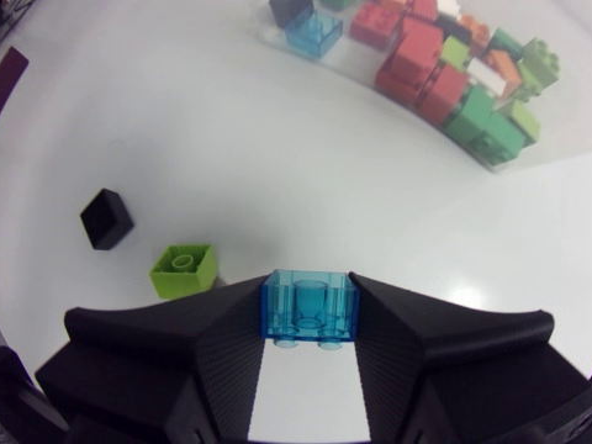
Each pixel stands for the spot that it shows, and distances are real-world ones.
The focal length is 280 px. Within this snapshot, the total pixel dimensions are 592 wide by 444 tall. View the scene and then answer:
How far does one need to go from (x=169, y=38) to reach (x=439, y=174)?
0.871 ft

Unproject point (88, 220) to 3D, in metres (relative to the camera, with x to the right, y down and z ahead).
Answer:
(-0.152, 0.001, 0.164)

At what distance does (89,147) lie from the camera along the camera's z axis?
197 mm

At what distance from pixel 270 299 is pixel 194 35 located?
242 millimetres

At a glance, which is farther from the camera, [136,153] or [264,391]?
[136,153]

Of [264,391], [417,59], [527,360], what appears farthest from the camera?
[264,391]

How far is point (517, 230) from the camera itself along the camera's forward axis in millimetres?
164

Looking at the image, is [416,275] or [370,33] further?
[416,275]

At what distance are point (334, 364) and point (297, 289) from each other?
0.103 meters

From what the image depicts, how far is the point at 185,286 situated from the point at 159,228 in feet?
0.197

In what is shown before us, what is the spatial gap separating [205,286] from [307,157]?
0.103 metres

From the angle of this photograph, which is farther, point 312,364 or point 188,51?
point 188,51

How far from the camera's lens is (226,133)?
0.187 m

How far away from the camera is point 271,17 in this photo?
0.158 m

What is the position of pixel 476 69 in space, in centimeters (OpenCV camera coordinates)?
(8.7, -7.4, 10.1)

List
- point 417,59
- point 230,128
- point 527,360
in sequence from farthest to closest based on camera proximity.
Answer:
1. point 230,128
2. point 417,59
3. point 527,360

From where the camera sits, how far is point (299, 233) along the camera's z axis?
175 millimetres

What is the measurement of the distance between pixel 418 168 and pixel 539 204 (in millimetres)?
118

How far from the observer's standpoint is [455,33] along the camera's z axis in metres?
0.089

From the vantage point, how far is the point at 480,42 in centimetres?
8.4

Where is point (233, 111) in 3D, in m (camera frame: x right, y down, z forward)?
(-0.046, -0.079, 0.189)

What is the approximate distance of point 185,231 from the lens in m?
0.180

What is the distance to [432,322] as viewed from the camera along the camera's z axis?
1.89 inches
